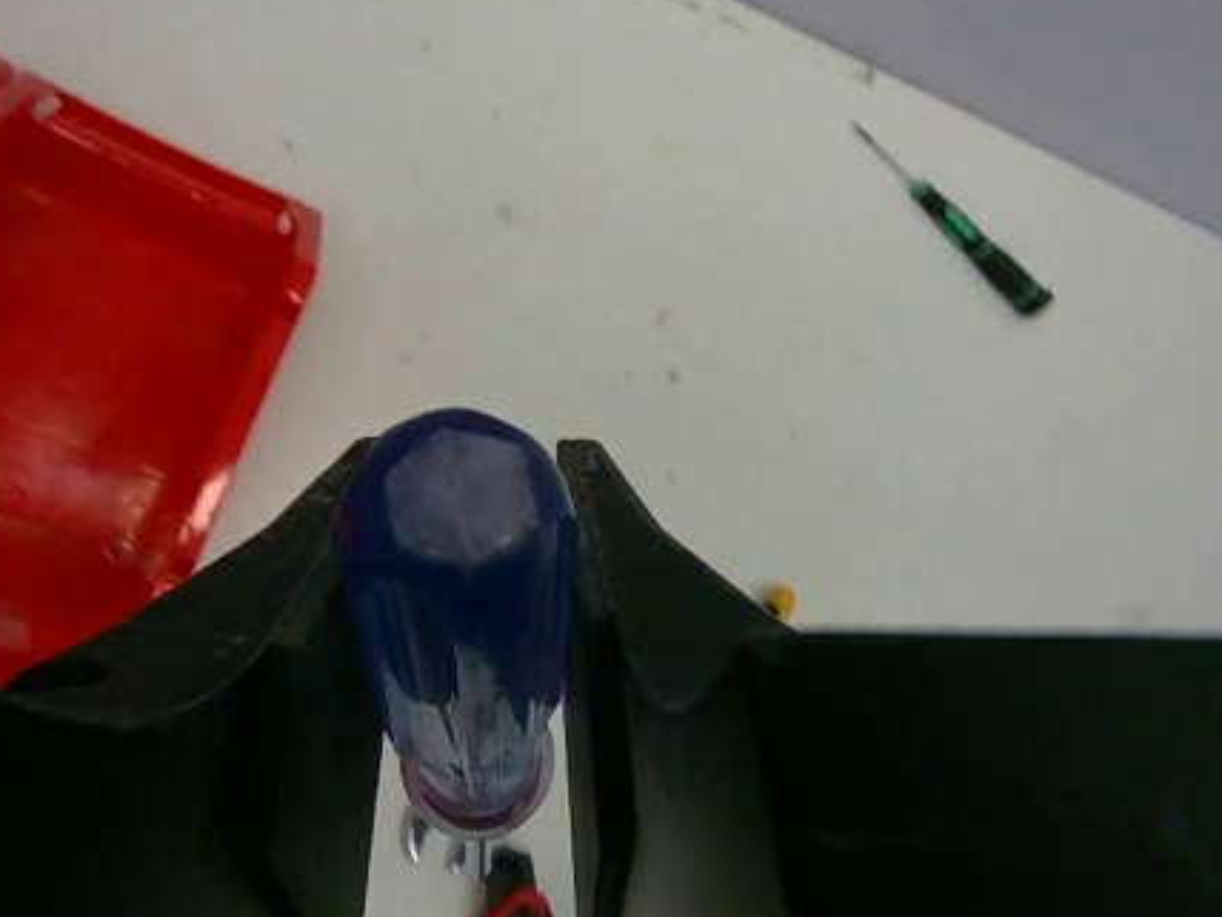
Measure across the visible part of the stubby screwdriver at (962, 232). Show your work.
True span: about 14.3 cm
Opposite edges: (855, 124), (1040, 310)
Apparent span = sqrt((1040 - 855)^2 + (310 - 124)^2) = 262 px
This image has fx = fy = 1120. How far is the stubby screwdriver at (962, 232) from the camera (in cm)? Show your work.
Depth = focal length * true span / apparent span = 1120 * 14.3 / 262 = 61.1 cm
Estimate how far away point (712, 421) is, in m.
0.516
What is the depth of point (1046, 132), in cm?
63.5
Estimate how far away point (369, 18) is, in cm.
49.1
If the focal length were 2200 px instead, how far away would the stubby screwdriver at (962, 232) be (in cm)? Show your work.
Depth = focal length * true span / apparent span = 2200 * 14.3 / 262 = 120.1 cm
